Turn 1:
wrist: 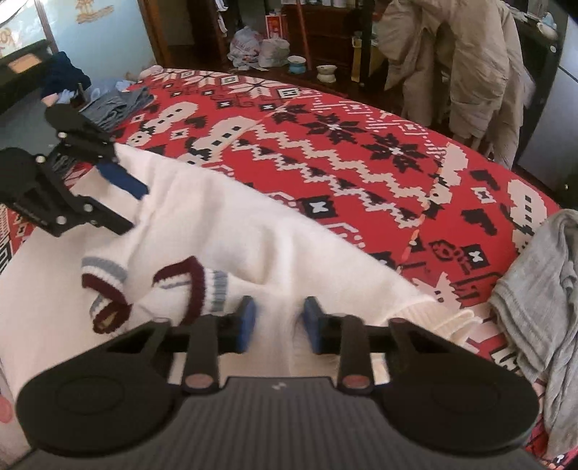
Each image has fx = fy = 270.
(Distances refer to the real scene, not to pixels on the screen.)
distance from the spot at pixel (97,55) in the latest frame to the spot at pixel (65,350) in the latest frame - 1839mm
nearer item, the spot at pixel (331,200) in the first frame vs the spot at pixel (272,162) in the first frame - the spot at pixel (331,200) in the first frame
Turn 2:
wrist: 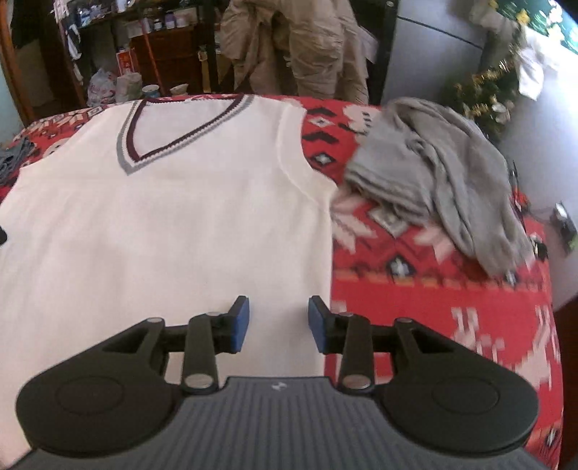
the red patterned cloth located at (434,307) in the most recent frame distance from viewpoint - 172mm
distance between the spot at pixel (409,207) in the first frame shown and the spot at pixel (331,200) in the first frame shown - 74mm
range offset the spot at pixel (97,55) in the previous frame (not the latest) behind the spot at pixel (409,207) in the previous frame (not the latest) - 879mm
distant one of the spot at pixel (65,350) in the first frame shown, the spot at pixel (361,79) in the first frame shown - the spot at pixel (361,79) in the first frame shown
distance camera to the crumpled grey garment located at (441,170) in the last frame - 225mm
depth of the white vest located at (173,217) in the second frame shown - 218mm
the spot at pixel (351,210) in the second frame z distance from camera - 230mm
